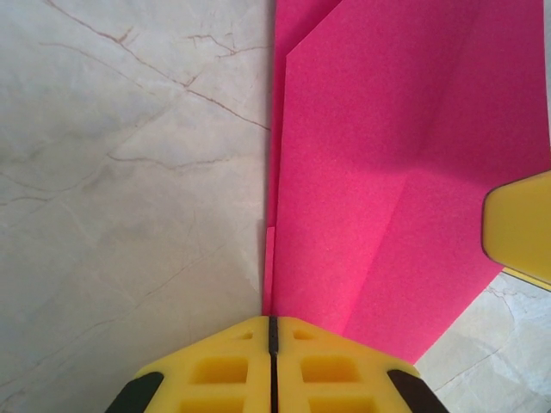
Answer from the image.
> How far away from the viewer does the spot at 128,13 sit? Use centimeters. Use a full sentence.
The distance from the camera to the spot at 128,13 is 6.4 centimetres.
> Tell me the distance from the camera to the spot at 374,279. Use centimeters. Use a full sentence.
From the lens, the spot at 374,279 is about 10.7 centimetres away.
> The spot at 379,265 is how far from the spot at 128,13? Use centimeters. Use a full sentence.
Measured point to point, the spot at 128,13 and the spot at 379,265 are 9.3 centimetres apart.
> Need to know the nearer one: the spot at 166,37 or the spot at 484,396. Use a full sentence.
The nearer to the camera, of the spot at 166,37 and the spot at 484,396, is the spot at 166,37.
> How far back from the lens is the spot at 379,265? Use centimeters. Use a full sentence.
Seen from the camera, the spot at 379,265 lies at a depth of 10.6 centimetres.
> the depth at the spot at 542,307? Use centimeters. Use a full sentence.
From the look of it, the spot at 542,307 is 22.3 centimetres from the camera.
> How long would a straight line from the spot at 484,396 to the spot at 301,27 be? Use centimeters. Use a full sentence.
In the real scene, the spot at 484,396 and the spot at 301,27 are separated by 21.9 centimetres, point to point.
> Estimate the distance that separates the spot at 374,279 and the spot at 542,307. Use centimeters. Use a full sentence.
The straight-line distance between the spot at 374,279 and the spot at 542,307 is 19.4 centimetres.
